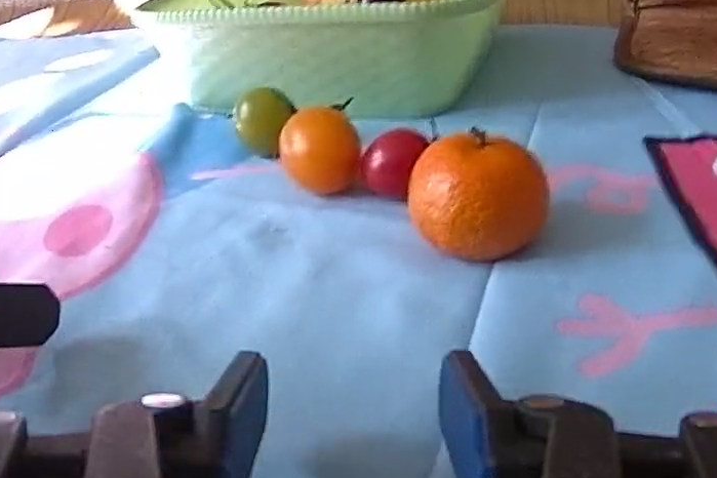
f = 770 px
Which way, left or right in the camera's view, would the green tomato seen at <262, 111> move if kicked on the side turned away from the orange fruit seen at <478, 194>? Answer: right
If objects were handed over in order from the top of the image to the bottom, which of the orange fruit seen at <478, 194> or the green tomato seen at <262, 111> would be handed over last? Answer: the orange fruit
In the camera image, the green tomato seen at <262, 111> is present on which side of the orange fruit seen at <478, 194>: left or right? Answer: left
